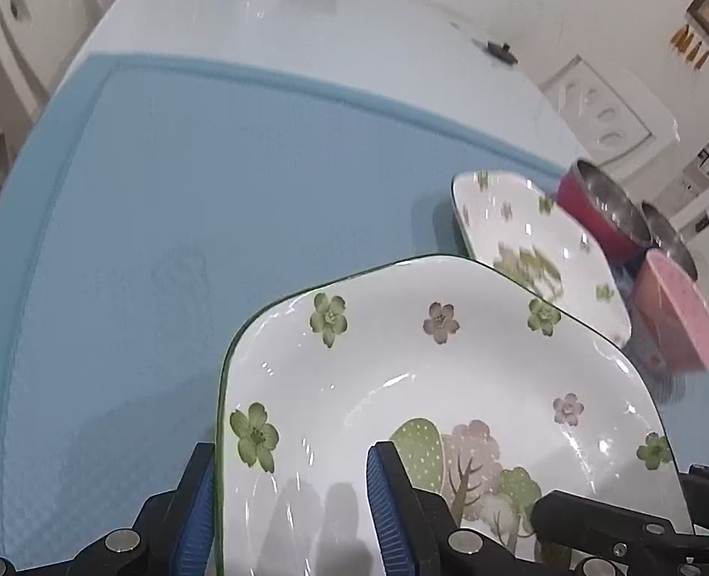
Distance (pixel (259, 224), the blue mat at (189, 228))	44 millimetres
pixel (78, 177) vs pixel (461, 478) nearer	Pixel (461, 478)
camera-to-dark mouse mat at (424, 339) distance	Not in the image
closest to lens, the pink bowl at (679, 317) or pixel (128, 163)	Pixel (128, 163)
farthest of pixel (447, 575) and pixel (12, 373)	Pixel (12, 373)
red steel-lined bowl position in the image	(597, 206)
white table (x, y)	(300, 20)
